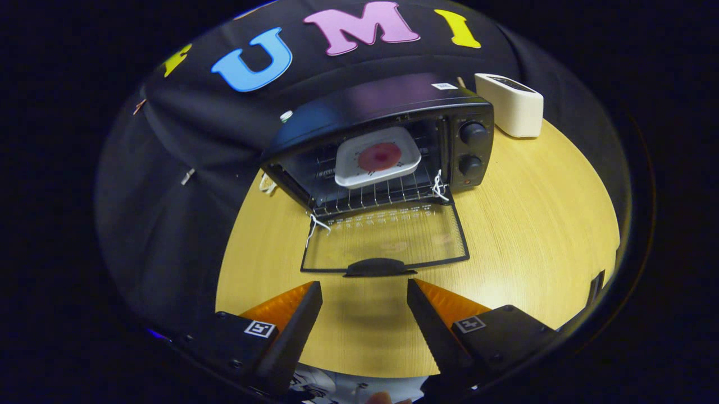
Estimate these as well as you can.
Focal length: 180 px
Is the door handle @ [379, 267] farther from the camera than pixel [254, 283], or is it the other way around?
pixel [254, 283]
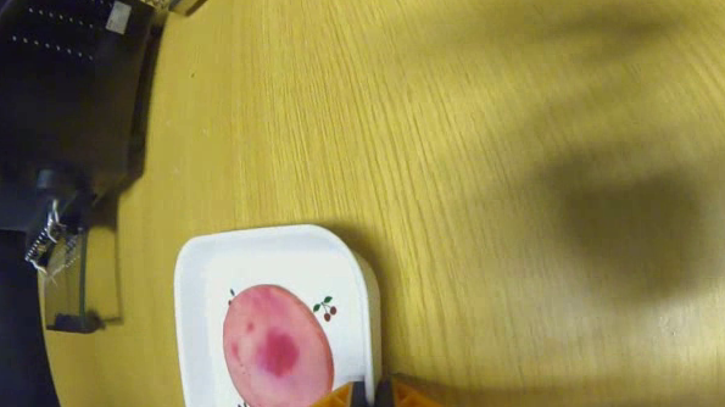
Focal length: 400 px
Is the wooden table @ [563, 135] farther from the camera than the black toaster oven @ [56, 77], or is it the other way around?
the black toaster oven
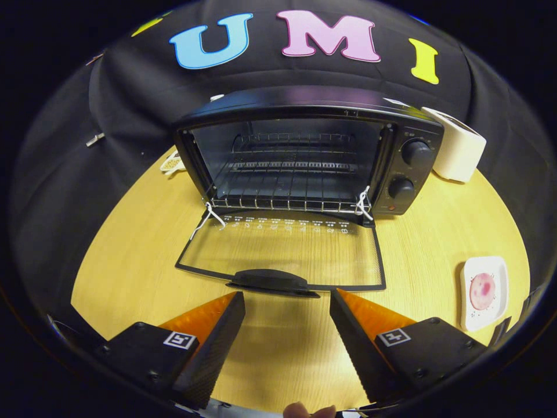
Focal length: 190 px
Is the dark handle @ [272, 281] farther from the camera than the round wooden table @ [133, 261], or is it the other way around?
the round wooden table
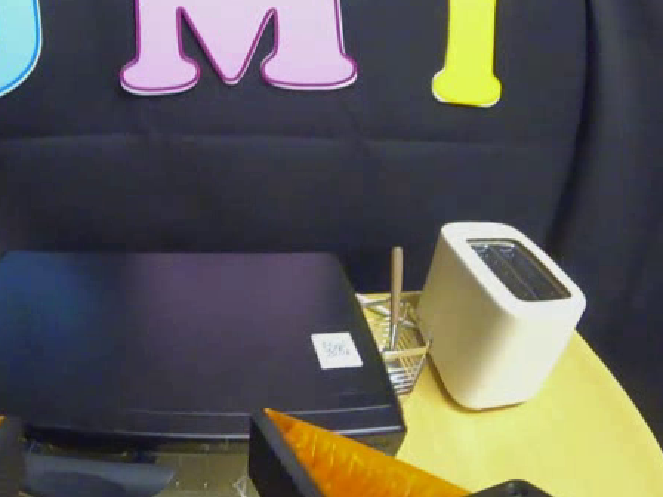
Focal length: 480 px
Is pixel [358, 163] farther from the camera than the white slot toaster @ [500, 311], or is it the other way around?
pixel [358, 163]
